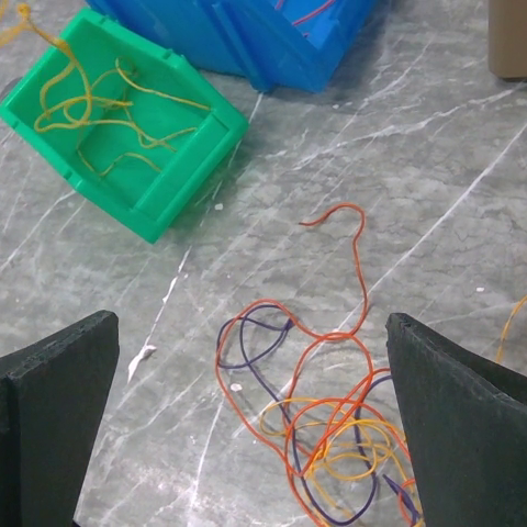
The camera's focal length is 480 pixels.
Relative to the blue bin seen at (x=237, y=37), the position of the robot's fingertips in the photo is lower.
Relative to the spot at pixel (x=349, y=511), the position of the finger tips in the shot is higher.
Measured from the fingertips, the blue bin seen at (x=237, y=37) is 26.1 centimetres away.
